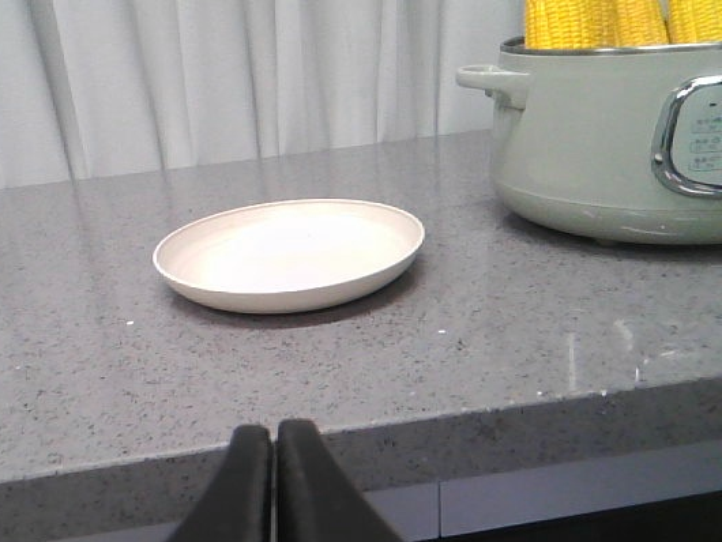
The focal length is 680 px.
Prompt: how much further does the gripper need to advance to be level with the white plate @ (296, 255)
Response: ~402 mm.

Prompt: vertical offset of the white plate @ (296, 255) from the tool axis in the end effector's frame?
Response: Down by 90 mm.

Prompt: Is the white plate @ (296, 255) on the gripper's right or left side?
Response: Right.

